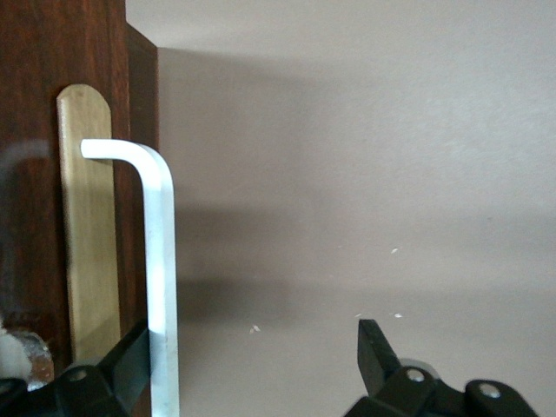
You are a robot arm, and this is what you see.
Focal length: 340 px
Q1. Tell me the distance from the viewpoint to the handle at 160,260. (Unit: centimetres)
A1. About 12.8 cm.

Q2. Tell me the distance from the viewpoint to the surface at 303,393. (Unit: centimetres)
A2. About 29.3 cm.

Q3. Tell me the distance from the viewpoint to the surface at 354,261. (Unit: centimetres)
A3. About 27.6 cm.

